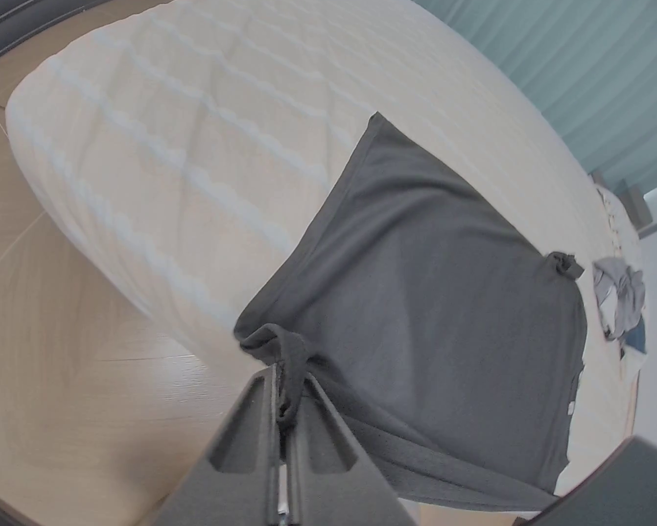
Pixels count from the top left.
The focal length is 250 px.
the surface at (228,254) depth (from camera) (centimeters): 18.6
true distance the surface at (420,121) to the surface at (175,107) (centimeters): 34.1
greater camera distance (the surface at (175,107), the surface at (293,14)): surface at (293,14)
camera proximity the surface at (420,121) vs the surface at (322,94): surface at (322,94)
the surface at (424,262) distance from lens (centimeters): 24.9
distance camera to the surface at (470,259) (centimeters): 27.5
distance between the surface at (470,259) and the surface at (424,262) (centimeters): 7.0
